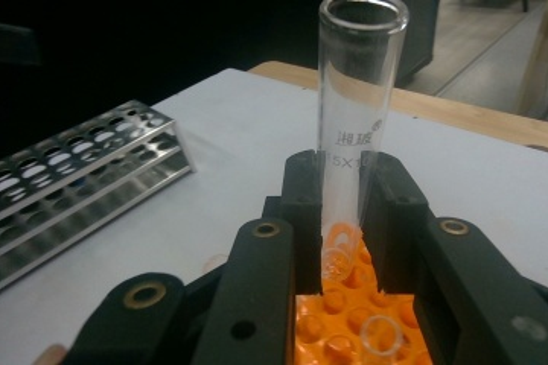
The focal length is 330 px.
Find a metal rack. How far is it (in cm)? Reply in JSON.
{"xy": [75, 178], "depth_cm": 31.2}
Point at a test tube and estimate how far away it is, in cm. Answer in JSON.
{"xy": [349, 120], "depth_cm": 7.3}
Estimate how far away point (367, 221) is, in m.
0.092
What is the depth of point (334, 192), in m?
0.087
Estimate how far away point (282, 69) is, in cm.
67.5
